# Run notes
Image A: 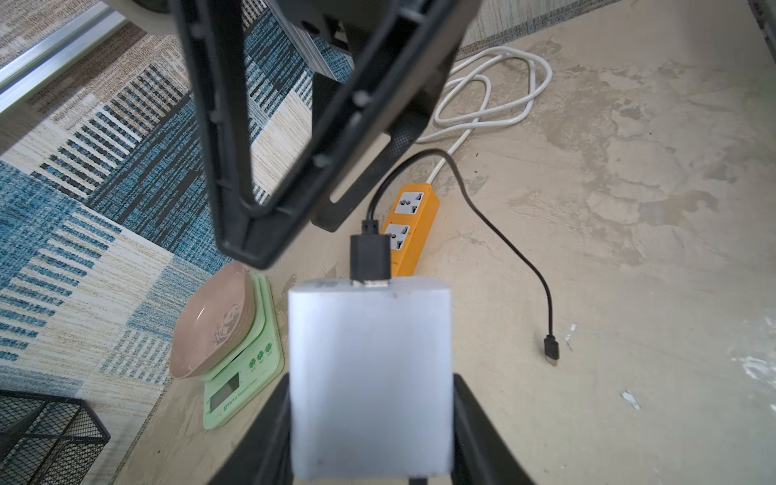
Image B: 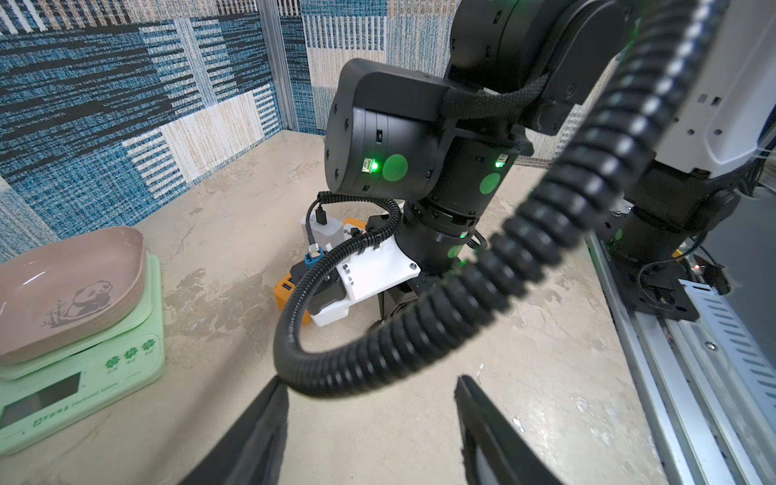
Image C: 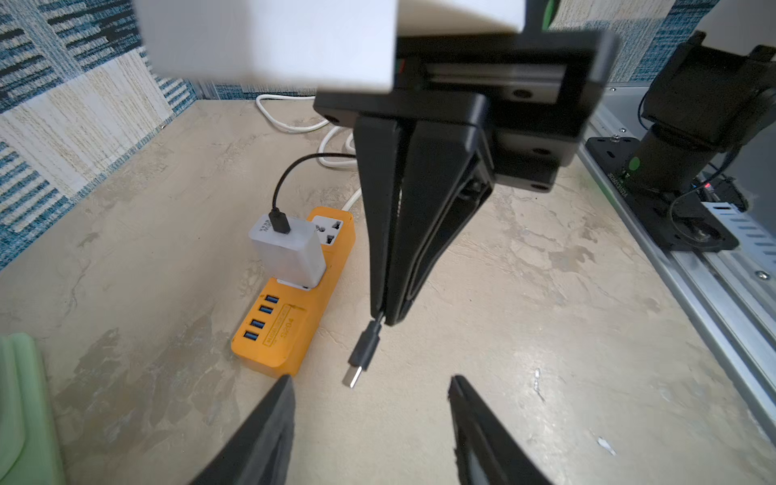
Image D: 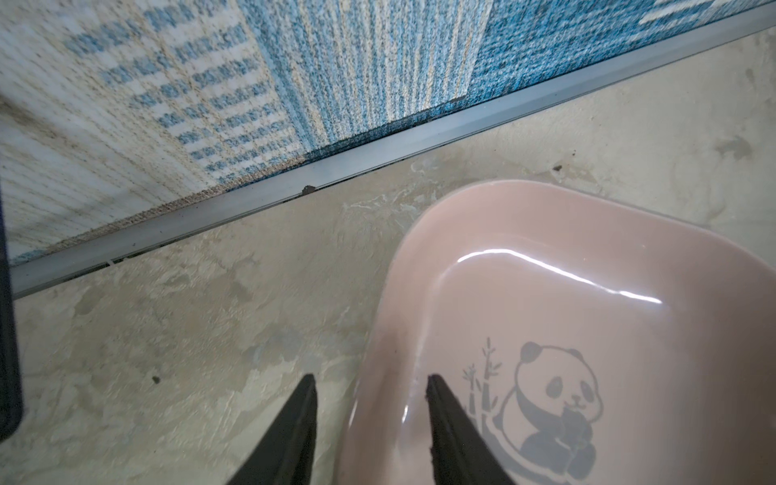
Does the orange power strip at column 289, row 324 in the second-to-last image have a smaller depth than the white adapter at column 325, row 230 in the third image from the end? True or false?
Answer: True
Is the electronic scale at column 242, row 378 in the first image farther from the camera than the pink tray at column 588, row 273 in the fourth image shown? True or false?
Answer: True
